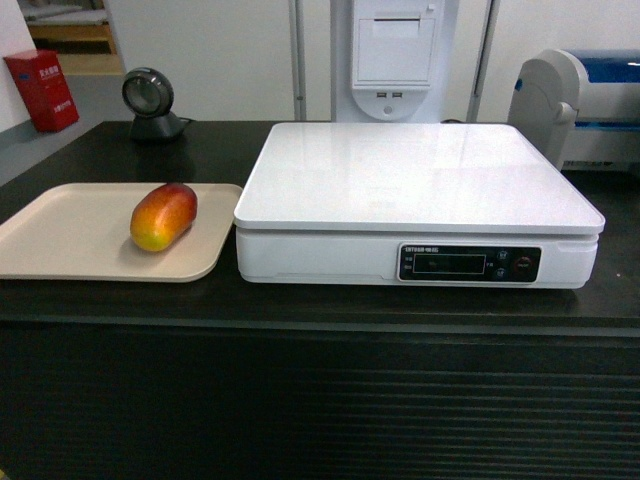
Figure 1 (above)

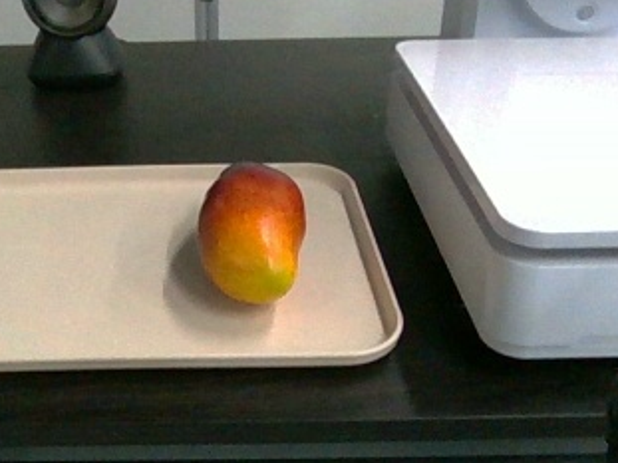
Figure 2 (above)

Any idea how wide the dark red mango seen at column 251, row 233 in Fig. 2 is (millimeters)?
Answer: 60 millimetres.
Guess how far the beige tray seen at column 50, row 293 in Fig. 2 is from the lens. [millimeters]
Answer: 482 millimetres.
